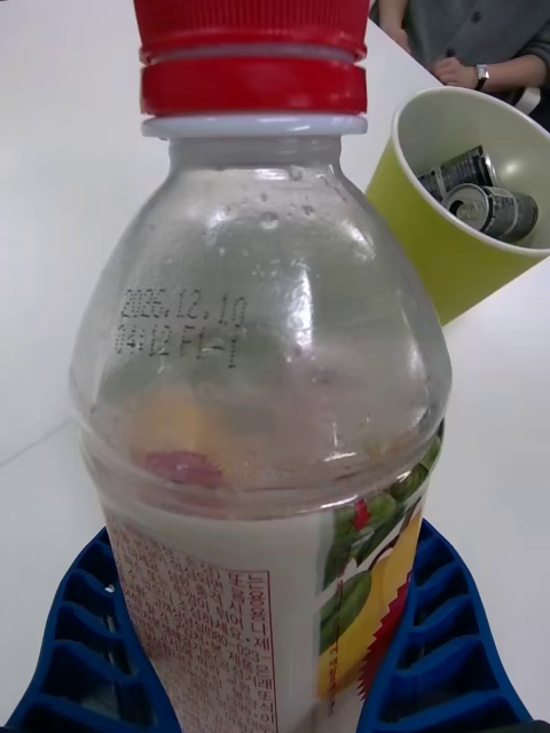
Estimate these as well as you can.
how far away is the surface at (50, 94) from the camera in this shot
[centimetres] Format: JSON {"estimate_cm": 60.7}
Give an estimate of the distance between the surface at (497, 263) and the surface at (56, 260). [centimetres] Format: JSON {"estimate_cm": 45.9}
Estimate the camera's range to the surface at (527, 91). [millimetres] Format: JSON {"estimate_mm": 1246}
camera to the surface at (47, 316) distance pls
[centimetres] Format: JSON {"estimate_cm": 48.0}
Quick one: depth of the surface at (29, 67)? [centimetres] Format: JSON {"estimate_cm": 61.7}
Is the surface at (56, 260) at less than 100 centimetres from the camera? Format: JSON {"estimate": true}
